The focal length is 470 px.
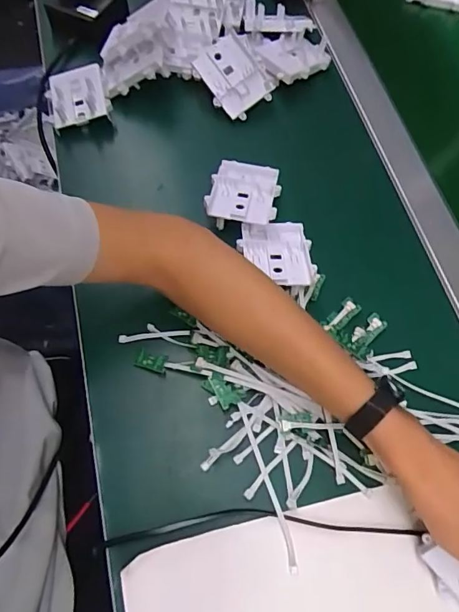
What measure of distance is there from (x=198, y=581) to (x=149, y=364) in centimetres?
17.0

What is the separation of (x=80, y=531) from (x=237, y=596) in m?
0.249

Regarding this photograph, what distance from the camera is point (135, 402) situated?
0.403m

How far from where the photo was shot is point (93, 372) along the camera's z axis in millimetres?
407

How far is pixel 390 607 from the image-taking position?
346 millimetres

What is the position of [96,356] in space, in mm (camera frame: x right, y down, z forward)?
(-118, 44, 413)

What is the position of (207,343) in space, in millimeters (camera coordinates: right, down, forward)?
(-19, 33, 415)

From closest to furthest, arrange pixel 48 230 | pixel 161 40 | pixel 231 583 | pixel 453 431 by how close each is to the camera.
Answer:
1. pixel 48 230
2. pixel 231 583
3. pixel 453 431
4. pixel 161 40

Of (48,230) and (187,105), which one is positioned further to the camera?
(187,105)

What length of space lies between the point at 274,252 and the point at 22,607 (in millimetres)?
394

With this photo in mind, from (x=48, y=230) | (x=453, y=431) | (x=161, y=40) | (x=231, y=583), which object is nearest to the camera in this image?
(x=48, y=230)

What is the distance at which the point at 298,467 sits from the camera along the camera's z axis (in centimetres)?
38.0

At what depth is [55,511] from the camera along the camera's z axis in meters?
0.448

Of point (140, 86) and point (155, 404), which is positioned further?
point (140, 86)

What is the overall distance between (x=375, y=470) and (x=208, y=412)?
144 millimetres

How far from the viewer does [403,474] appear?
31.1cm

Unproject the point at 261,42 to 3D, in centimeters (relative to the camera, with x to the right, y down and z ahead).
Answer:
(3.7, -30.8, 54.4)

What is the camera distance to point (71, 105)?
1.667 ft

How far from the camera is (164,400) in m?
0.404

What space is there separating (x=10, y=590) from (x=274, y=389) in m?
0.297

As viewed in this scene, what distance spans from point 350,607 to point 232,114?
477mm

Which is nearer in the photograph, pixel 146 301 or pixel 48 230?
pixel 48 230

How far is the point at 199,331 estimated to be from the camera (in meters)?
0.420
